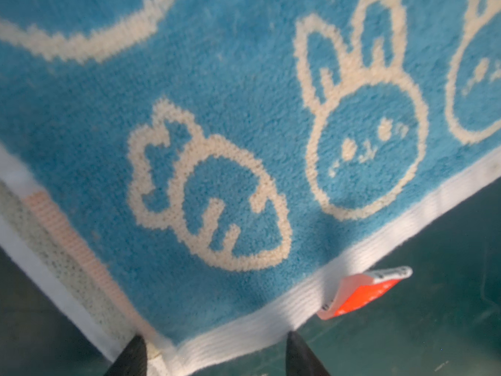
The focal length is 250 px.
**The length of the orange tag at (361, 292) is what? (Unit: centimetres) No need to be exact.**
Roughly 4 cm

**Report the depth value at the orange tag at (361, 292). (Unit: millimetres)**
Roughly 102 mm

